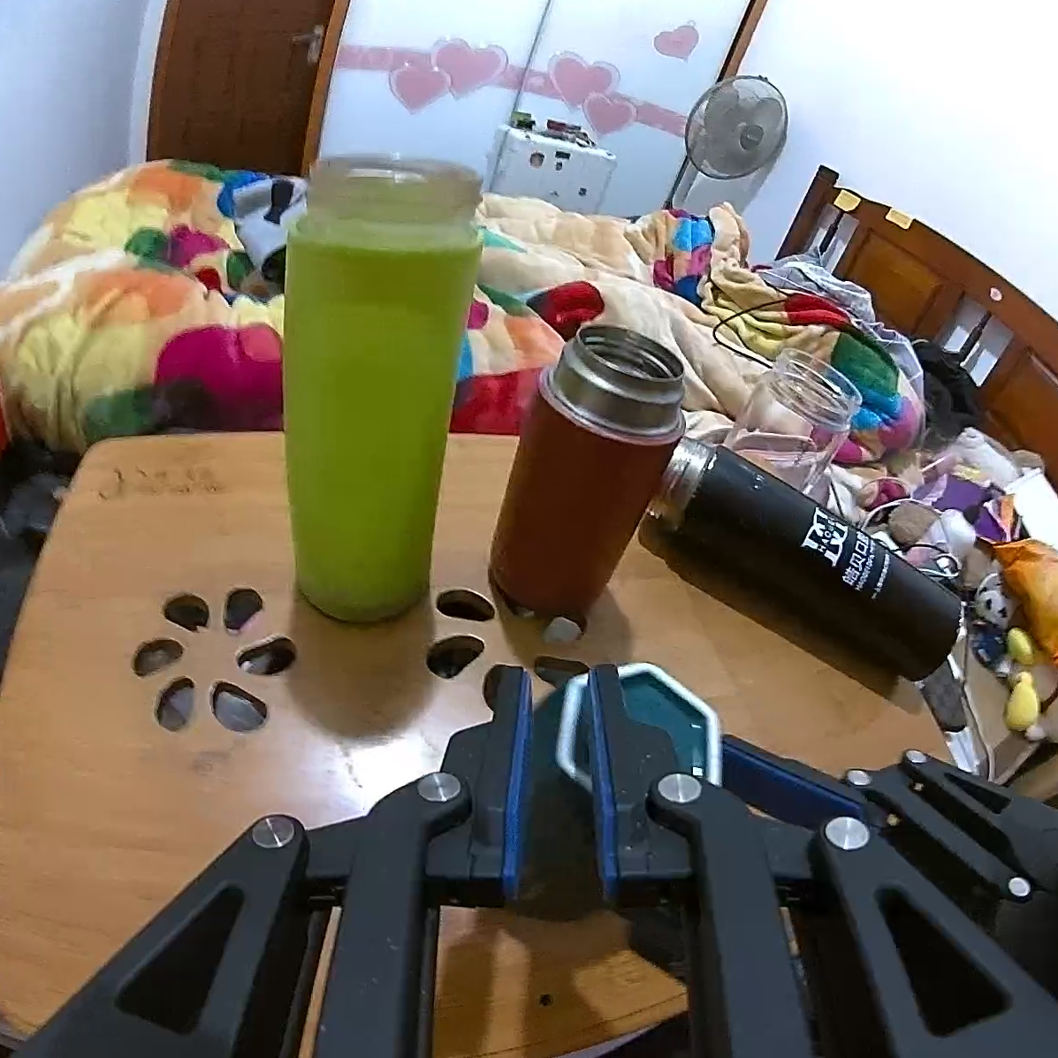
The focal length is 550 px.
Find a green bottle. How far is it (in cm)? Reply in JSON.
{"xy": [383, 252], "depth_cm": 11.9}
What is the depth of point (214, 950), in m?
0.044
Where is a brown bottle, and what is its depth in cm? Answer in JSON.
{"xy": [604, 423], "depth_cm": 18.2}
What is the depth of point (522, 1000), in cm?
13.5
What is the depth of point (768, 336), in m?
0.772
